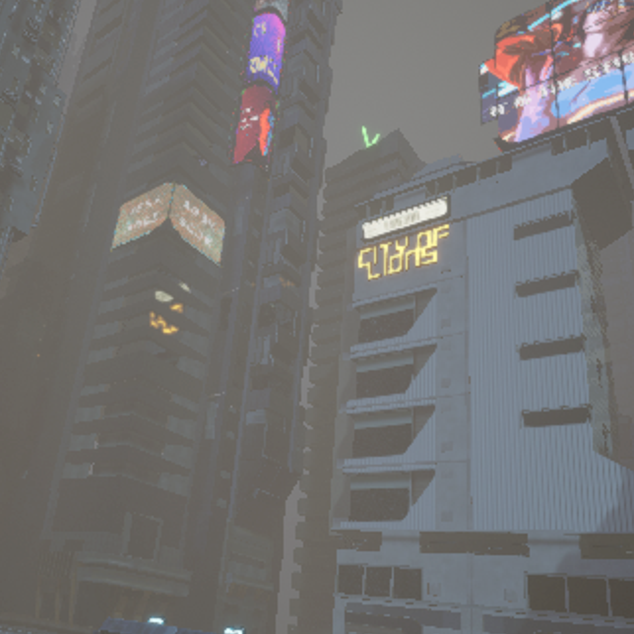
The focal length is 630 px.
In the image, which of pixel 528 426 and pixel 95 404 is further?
pixel 95 404

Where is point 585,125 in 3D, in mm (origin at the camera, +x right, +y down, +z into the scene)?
(23124, -16626, 63199)

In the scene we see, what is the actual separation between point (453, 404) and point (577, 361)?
1016 cm

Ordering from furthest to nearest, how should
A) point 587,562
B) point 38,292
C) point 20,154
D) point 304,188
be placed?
point 304,188
point 38,292
point 20,154
point 587,562

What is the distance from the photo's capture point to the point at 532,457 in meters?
52.4

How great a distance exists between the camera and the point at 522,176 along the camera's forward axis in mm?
64888

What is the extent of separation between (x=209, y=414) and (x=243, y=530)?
11.9 metres

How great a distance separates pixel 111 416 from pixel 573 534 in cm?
3938

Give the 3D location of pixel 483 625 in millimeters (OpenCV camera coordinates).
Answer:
(12311, 23516, 48333)

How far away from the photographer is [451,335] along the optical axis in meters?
61.0

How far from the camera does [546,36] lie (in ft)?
232

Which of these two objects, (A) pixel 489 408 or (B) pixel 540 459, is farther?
(A) pixel 489 408

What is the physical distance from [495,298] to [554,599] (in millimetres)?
25738

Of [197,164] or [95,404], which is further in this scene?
[197,164]

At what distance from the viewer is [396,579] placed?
175ft

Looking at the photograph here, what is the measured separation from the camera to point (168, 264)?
6253 centimetres

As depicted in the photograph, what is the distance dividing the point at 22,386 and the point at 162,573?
74.7 ft

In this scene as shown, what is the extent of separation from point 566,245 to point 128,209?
143 feet

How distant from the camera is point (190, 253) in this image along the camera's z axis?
220ft

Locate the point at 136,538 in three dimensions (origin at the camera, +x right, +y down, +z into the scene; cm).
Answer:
(-1564, 1922, 5114)

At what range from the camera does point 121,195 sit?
70.7m

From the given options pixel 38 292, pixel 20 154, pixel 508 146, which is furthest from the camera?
pixel 508 146

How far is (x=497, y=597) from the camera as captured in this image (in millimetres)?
48697
